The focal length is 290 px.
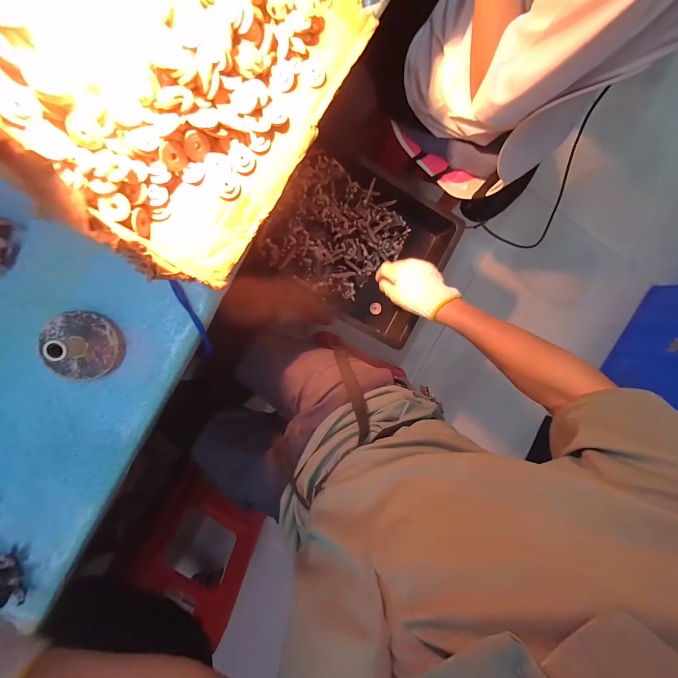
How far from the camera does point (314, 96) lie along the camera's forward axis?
34.2cm

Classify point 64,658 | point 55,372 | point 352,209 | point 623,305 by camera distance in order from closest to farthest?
point 64,658
point 55,372
point 352,209
point 623,305

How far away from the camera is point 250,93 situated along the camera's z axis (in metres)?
0.321

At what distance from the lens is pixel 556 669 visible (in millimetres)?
128

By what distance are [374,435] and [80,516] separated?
385mm

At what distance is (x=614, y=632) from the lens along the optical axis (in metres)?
0.136

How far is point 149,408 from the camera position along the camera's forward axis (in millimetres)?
359

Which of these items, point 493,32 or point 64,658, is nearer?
point 64,658

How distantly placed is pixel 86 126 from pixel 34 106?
0.033 metres

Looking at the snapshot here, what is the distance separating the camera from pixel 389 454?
37.2cm

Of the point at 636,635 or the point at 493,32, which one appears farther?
the point at 493,32

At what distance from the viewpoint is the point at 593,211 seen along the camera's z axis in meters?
1.178

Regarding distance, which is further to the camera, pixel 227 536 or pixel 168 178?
pixel 227 536

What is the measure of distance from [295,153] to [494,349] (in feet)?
1.206

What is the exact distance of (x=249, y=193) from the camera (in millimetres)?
346

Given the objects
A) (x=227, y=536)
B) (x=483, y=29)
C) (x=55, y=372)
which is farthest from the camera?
(x=227, y=536)

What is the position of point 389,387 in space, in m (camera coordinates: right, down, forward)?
(0.085, 0.082, 0.487)

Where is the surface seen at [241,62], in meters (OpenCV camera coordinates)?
(-0.103, -0.293, 0.307)

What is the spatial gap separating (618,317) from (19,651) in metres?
1.713

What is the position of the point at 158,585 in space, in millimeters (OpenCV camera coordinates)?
(-413, 563, 662)

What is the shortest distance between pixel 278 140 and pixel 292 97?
2.01 inches

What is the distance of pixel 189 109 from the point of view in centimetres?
29.8

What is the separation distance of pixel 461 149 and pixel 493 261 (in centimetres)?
65.6
